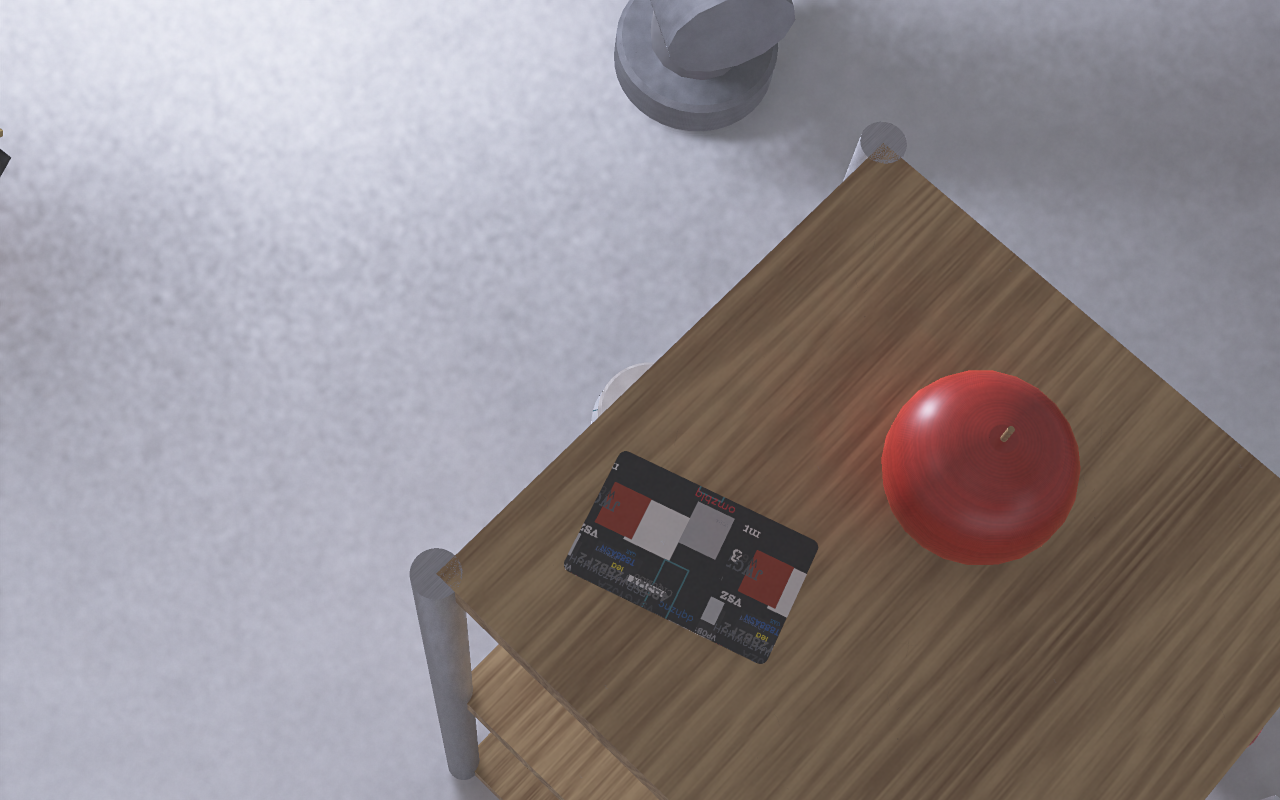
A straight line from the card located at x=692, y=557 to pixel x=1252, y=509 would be 226 millimeters long.
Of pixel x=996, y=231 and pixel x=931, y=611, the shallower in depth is pixel x=931, y=611.
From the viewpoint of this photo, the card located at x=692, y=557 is 678 millimeters away.
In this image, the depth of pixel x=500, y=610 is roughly 666 millimeters.
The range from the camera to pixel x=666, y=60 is 1256 millimeters.
